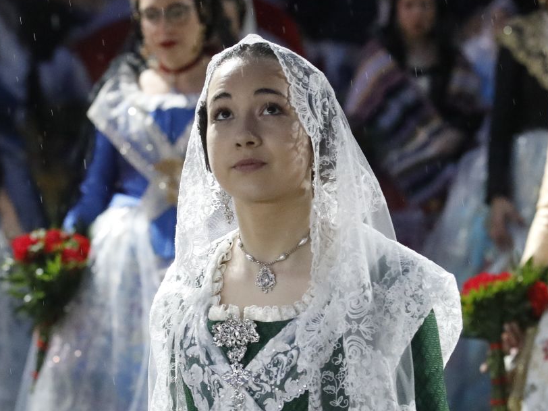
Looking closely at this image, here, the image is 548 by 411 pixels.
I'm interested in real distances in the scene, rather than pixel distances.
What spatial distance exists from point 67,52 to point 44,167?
0.68 meters

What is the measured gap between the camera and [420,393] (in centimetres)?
271

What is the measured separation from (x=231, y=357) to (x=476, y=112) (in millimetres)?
5549

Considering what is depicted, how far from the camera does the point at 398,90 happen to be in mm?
8263

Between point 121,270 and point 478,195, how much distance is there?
8.54ft

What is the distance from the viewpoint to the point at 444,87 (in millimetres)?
8261

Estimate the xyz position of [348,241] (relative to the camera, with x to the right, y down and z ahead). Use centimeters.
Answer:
(13, 6, 276)

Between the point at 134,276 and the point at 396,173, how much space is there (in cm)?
279

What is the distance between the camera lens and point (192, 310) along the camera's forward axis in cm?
289

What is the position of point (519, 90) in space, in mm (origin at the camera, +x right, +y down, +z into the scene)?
(994, -463, 6567)

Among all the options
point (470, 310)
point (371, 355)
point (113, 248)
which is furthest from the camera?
point (113, 248)

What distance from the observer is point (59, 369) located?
5.65 meters

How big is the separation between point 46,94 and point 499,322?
5043mm

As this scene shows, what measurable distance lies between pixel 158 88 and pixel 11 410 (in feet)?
8.05

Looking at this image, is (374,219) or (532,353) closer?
(374,219)

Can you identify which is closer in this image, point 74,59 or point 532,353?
point 532,353

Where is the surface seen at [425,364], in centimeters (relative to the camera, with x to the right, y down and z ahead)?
(25, 27, 271)

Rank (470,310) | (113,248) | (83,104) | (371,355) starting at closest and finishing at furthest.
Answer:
1. (371,355)
2. (470,310)
3. (113,248)
4. (83,104)

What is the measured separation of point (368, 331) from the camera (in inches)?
106

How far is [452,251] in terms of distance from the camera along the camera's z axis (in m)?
7.74

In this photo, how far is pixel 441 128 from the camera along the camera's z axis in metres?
8.13

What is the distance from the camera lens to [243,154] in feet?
9.14

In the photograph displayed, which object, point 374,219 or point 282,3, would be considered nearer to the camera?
point 374,219
